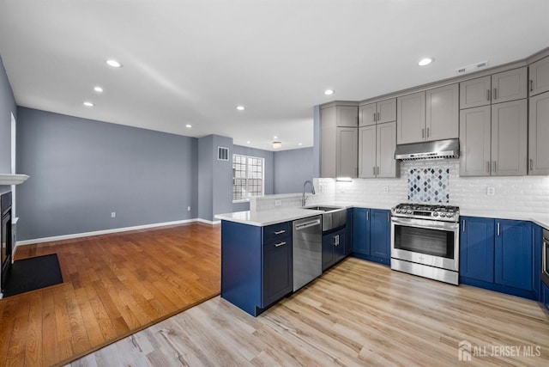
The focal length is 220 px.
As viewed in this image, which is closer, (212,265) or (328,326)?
(328,326)

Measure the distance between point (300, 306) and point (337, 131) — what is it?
2.78 m

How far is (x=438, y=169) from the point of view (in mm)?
3406

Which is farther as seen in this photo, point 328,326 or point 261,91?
point 261,91

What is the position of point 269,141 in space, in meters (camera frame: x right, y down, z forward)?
(-0.16, -1.44, 7.64)

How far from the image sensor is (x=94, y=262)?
3.55 meters

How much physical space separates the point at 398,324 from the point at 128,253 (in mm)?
4255

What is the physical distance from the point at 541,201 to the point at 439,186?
1032 millimetres

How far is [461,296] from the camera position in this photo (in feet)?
8.31

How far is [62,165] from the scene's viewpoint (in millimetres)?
4758

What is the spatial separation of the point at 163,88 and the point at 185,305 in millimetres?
3006

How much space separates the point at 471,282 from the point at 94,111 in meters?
6.91

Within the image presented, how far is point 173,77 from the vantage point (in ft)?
9.98

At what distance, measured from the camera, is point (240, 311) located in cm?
227

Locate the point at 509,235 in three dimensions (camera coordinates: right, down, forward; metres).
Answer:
(2.67, 0.59, 2.53)

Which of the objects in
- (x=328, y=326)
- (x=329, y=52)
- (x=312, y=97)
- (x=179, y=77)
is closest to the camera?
(x=328, y=326)

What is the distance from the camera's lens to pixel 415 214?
3.07 m

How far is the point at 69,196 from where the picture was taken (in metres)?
4.85

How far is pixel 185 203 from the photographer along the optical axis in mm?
6848

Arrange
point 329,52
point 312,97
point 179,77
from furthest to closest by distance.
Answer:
point 312,97, point 179,77, point 329,52

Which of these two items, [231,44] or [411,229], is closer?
[231,44]

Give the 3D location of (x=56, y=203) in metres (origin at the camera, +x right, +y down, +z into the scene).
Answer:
(-4.57, 0.41, 4.68)

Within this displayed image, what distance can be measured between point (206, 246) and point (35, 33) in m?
3.68
